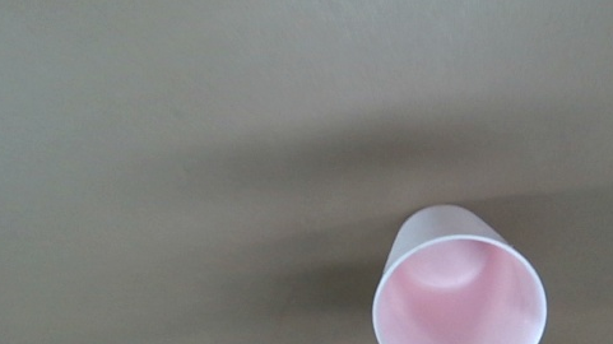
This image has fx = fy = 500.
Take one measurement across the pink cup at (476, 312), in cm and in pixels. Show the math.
Physical size ~ 7.6 cm
Edges: (385, 267), (538, 343)
Size in the image = sqrt((538 - 385)**2 + (343 - 267)**2) = 171 px
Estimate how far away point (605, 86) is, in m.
0.264
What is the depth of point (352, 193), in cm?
28.6
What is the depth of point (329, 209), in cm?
28.9
